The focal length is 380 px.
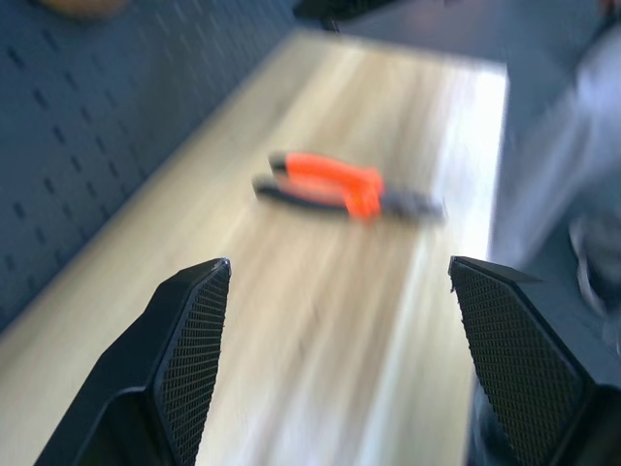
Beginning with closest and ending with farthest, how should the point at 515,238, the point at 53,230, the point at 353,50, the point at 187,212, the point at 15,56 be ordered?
1. the point at 15,56
2. the point at 53,230
3. the point at 187,212
4. the point at 353,50
5. the point at 515,238

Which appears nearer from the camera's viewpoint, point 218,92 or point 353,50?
point 218,92

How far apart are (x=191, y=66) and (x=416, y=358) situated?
0.31m

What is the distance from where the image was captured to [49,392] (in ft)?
0.75

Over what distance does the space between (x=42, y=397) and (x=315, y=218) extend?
21.9 cm

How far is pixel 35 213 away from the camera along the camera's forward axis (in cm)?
24.1

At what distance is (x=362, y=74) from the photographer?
0.48 m

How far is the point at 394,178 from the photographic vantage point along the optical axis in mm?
351

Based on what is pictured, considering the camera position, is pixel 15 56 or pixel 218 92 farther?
pixel 218 92

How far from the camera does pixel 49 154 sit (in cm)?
23.8

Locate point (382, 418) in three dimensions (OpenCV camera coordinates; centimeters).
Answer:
(4.2, 10.8, 22.2)

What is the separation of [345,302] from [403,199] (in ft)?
0.34

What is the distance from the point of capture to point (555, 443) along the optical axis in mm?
63

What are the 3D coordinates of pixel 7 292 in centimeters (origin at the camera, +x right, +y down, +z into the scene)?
(-19.3, 3.7, 24.0)

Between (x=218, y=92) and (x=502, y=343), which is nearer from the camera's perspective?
(x=502, y=343)

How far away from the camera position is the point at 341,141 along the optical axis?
1.270 ft

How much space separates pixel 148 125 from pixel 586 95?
2.859 feet

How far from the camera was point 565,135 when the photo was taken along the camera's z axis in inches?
31.73

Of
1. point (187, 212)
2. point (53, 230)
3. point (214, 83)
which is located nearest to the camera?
point (53, 230)

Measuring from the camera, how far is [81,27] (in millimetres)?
232

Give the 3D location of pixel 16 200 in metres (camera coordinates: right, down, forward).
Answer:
(-0.177, -0.021, 0.228)

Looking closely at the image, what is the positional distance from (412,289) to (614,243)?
3.348 ft

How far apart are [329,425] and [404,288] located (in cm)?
10.8
